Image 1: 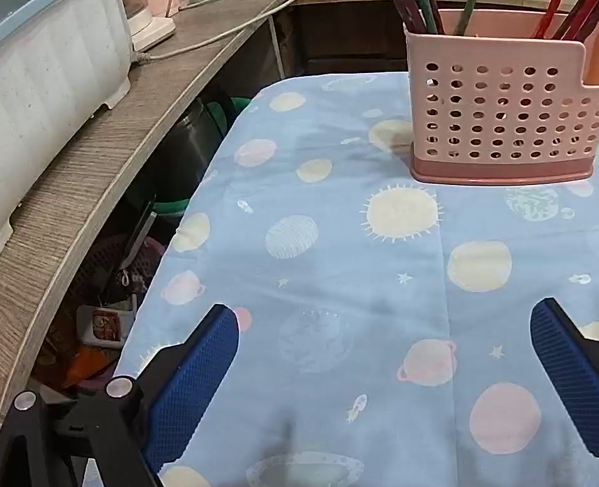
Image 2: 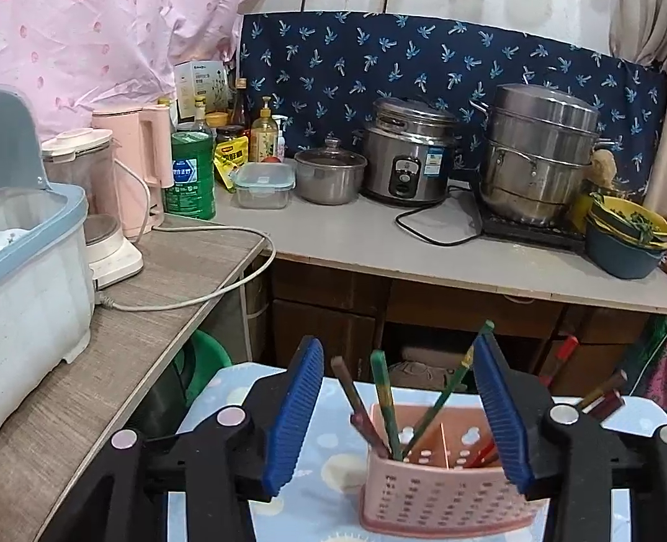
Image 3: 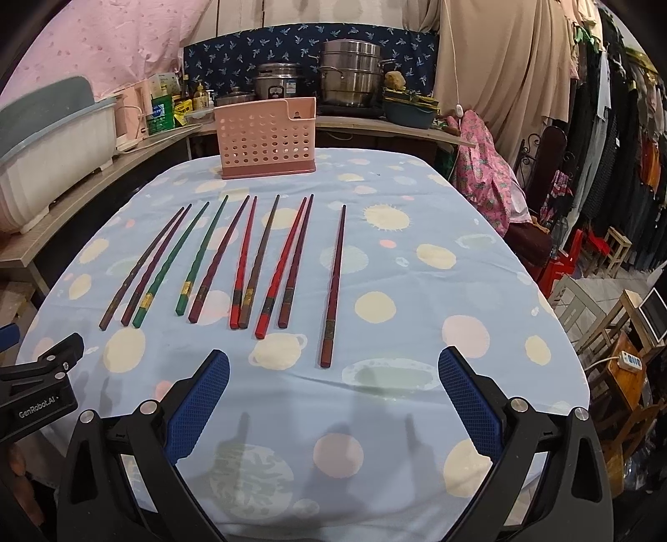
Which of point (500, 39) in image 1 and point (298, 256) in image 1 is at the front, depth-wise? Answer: Point (500, 39) in image 1.
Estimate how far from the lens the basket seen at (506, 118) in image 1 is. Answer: 10.3 inches.
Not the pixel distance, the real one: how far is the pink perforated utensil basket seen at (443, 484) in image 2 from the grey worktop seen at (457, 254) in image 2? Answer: 22.7 inches.
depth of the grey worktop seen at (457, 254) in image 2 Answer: 30.0 inches.
